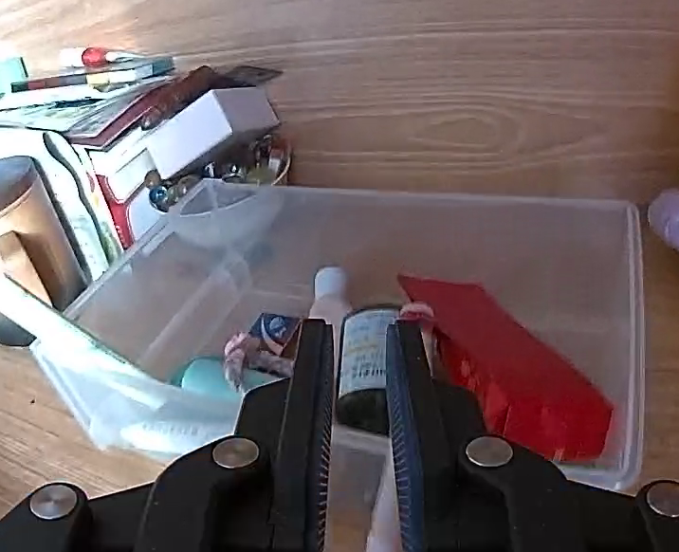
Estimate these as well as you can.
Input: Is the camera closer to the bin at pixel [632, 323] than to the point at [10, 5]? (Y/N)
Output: Y
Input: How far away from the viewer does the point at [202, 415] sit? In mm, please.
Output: 221
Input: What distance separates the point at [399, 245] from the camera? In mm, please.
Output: 330
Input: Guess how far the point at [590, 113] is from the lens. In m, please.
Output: 0.357
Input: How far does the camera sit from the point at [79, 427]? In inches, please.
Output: 12.3
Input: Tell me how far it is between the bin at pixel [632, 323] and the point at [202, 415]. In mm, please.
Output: 169
